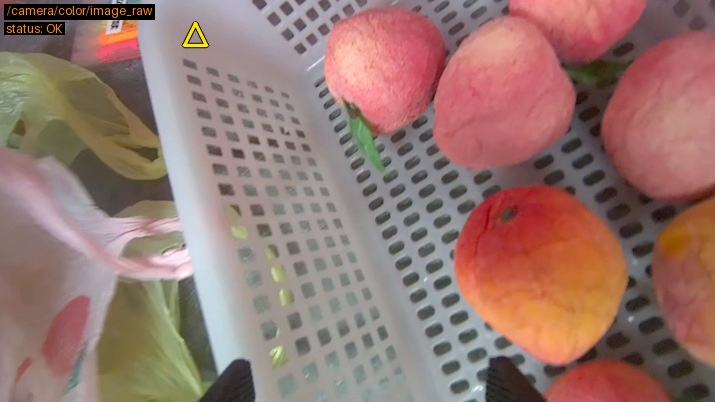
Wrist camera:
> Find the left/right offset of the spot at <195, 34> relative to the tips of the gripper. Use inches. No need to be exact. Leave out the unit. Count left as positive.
4
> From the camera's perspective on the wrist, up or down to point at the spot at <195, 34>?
up
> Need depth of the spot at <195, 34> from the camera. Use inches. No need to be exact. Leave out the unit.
8
